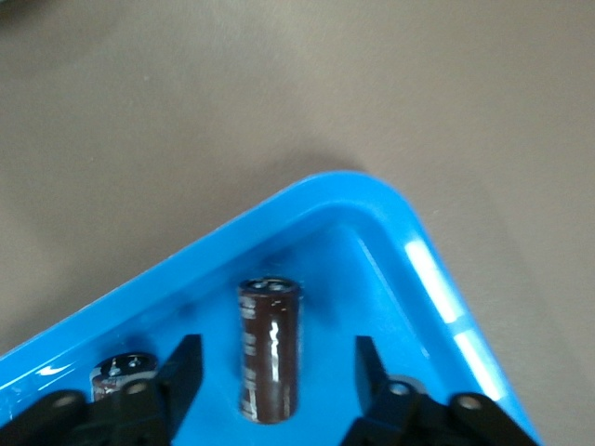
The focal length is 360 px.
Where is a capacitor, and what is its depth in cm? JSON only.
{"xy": [270, 348], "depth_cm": 15.9}
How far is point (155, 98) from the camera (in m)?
0.174
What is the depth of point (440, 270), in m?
0.146
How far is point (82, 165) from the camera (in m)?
0.180
